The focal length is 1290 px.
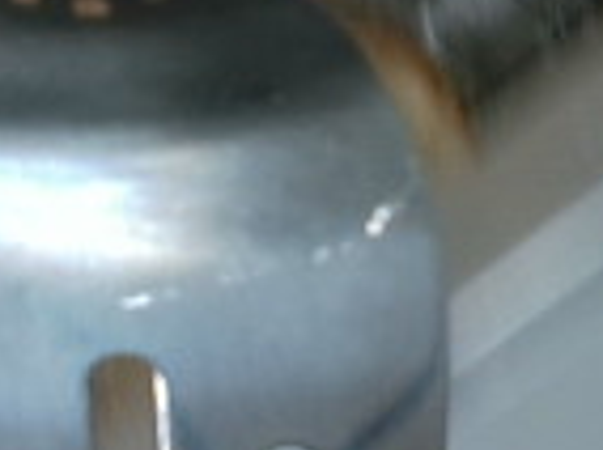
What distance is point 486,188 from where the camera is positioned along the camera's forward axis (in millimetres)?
173

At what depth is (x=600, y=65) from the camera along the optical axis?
0.168 metres

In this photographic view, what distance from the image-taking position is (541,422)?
0.593ft

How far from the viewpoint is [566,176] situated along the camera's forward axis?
166mm

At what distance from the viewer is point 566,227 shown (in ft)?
0.539

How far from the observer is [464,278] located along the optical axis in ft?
0.555

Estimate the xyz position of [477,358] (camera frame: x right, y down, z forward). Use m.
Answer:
(0.023, 0.018, 0.171)

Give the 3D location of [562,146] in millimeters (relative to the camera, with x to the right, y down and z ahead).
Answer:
(34, -10, 168)

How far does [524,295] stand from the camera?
167 millimetres

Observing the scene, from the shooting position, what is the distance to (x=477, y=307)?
6.61 inches

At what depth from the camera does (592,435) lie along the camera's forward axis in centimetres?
18.5

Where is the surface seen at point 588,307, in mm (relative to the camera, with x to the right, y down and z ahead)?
(38, 11, 169)
